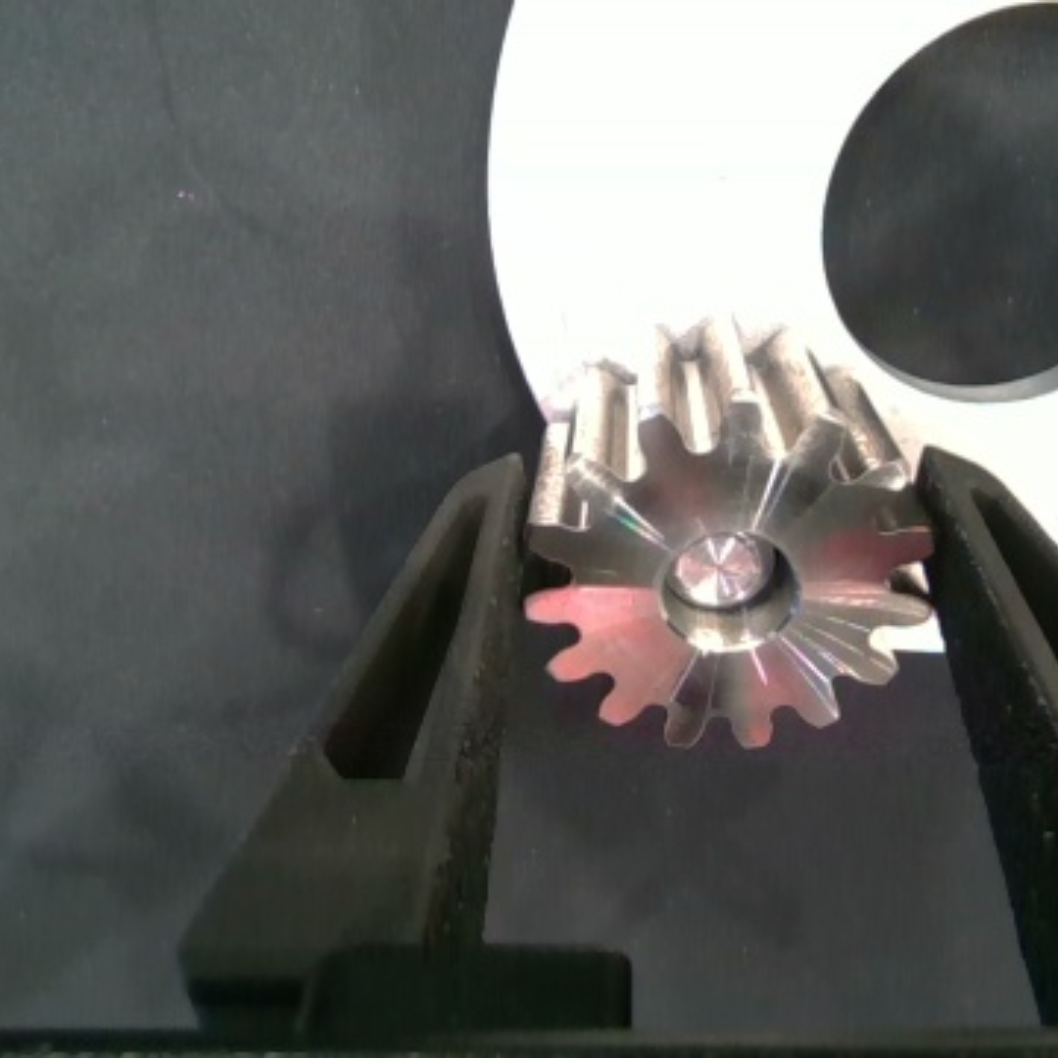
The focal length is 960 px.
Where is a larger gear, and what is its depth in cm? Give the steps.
Location: (730, 527)
Edges: (530, 527), (929, 541)
Size in pixels = √((929 - 530)² + (541 - 527)²) = 399 px
True size ≈ 4.6 cm
Depth = focal length × true size / size in pixels = 960 × 4.6 / 399 = 11.1 cm
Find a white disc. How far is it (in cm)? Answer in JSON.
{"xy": [680, 104], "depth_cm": 11.8}
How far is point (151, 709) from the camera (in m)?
0.176
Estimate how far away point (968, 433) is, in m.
0.136
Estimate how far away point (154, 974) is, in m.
0.211
